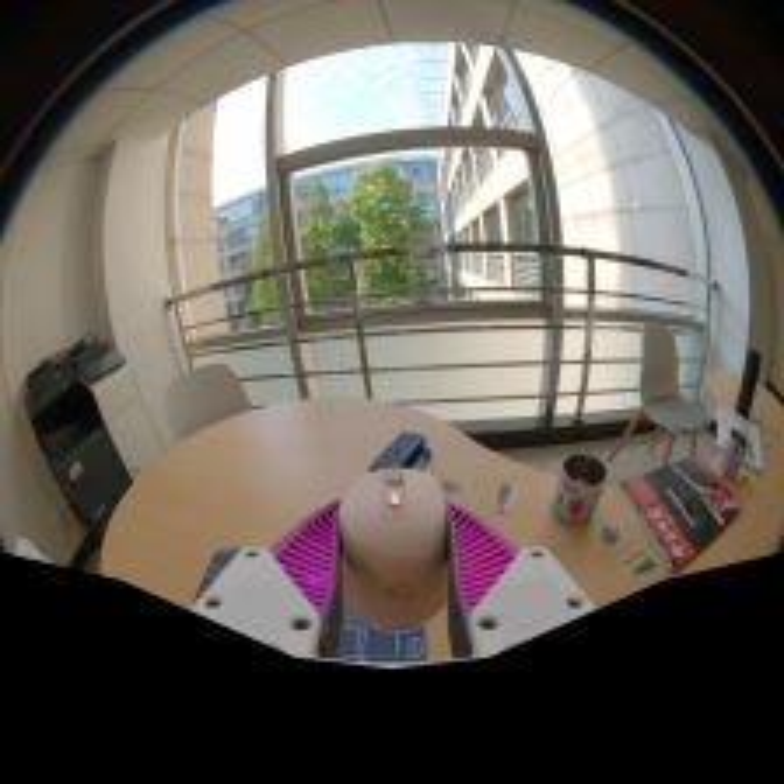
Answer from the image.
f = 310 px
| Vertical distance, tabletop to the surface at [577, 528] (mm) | 0 |
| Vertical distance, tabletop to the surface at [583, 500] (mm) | 53 |
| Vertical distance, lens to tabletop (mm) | 345 |
